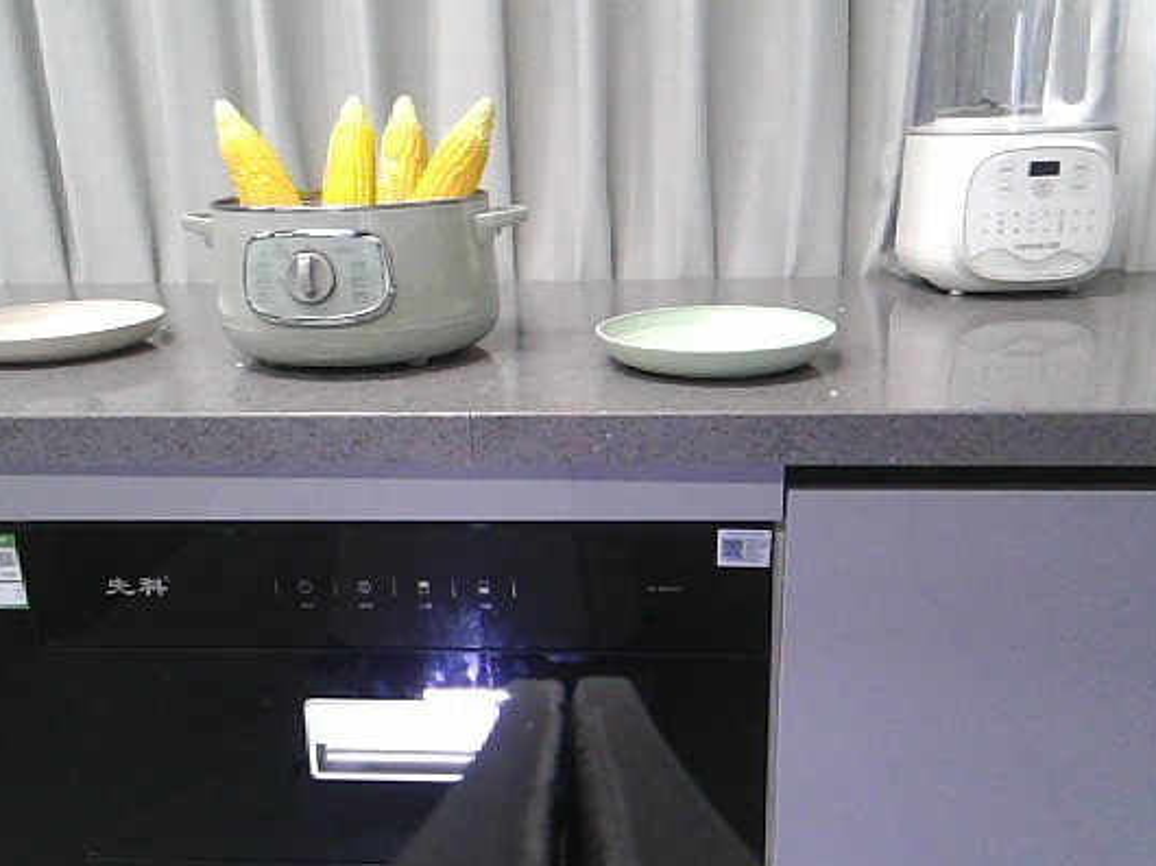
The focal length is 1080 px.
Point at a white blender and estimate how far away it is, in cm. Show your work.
Position in the image: (1010, 158)
Edges: (905, 143), (1115, 147)
Size in the image = sqrt((1115 - 905)^2 + (147 - 143)^2) = 210 px
Actual size ≈ 21.3 cm
Depth = focal length * actual size / size in the image = 1080 * 21.3 / 210 = 109.5 cm
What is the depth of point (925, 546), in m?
0.788
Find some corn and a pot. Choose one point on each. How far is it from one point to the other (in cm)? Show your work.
Corn: at (452, 173), depth ≈ 92.7 cm
Pot: at (384, 282), depth ≈ 88.1 cm
Difference in the image plane ≈ 11.4 cm
Depth difference = 92.7 - 88.1 = 4.6 cm
Total distance = sqrt(difference in the image plane^2 + depth difference^2) = sqrt(11.4^2 + 4.6^2) = 12.3 cm
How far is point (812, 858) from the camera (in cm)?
93.6
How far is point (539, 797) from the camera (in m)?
0.080
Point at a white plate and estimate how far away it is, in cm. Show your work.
Position in the image: (742, 347)
Edges: (605, 341), (827, 341)
Size in the image = 827 - 605 = 222 px
Actual size ≈ 18.8 cm
Depth = focal length * actual size / size in the image = 1080 * 18.8 / 222 = 91.5 cm
